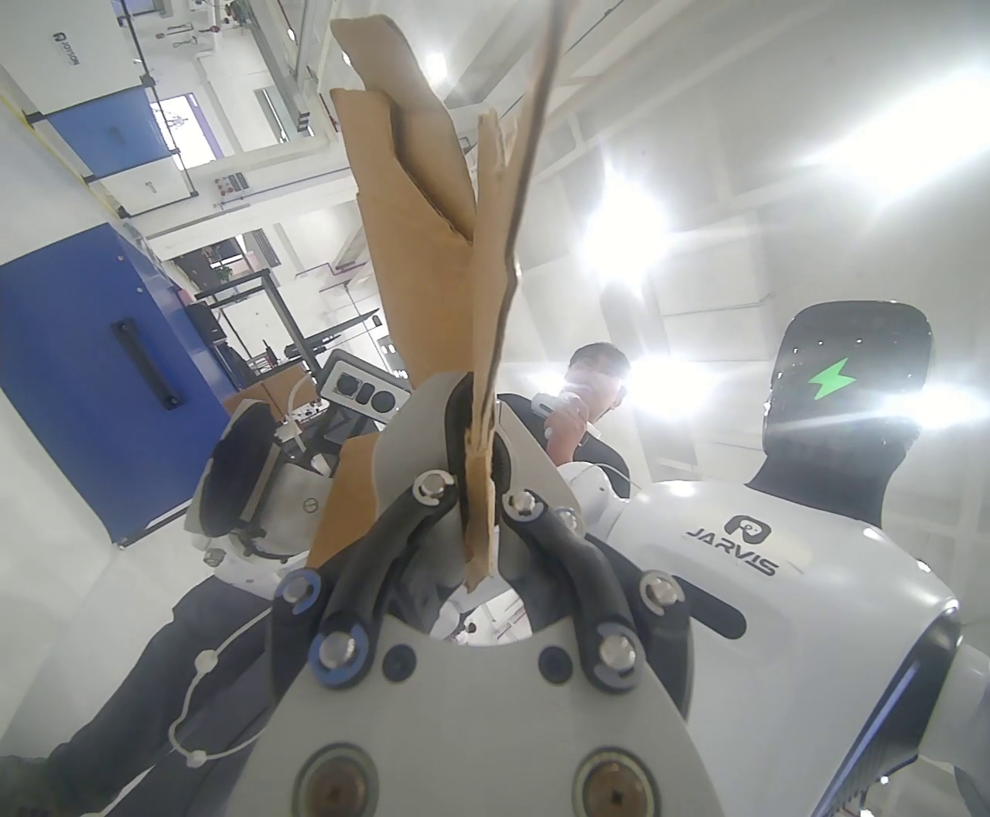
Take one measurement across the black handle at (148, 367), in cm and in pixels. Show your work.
Actual size ≈ 13.9 cm
Edges: (119, 320), (174, 408)
Size in the image = √((174 - 119)² + (408 - 320)²) = 104 px
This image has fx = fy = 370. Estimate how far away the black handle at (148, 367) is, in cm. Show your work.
Depth = focal length × actual size / size in the image = 370 × 13.9 / 104 = 49.5 cm
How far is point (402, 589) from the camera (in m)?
0.076
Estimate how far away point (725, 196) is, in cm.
398.7
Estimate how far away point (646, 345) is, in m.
5.376
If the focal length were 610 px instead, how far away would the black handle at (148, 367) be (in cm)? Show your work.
Depth = focal length × actual size / size in the image = 610 × 13.9 / 104 = 81.5 cm
